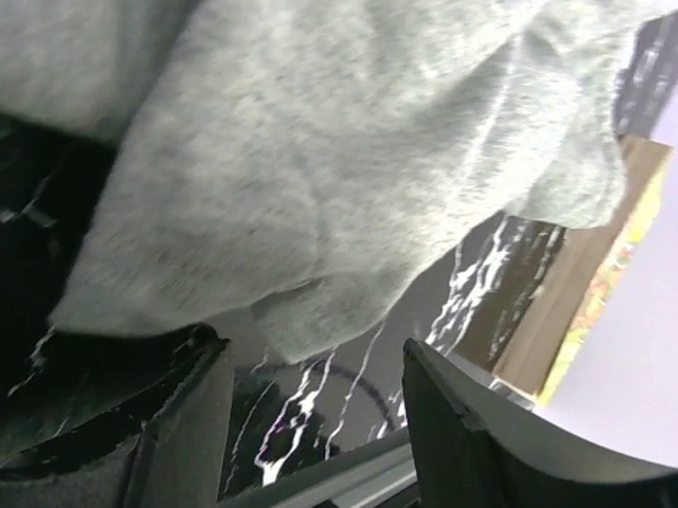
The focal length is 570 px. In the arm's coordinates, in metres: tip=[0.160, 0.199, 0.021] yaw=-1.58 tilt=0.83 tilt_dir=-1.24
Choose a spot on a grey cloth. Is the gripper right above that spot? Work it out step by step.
Grey cloth: at (366, 91)
Where the gripper would land: (261, 319)
Gap right in the image: about 0.007 m
Gap up in the image: about 0.069 m
Image right, in the arm's axes = (cos(yaw), sin(yaw)) = (cos(-1.58), sin(-1.58)) = (-0.009, -1.000)
Image up, in the arm's axes = (-sin(yaw), cos(yaw)) = (1.000, -0.009)
Move = gap right * image right + gap up * image up = 0.007 * (-0.009, -1.000) + 0.069 * (1.000, -0.009) = (0.069, -0.008) m
New position = tip + move = (0.160, 0.199) + (0.069, -0.008) = (0.229, 0.191) m
Distance to move = sqrt(0.069^2 + (-0.008)^2) = 0.069 m
Lined up (within 0.02 m)? 0.069 >= 0.02, so no
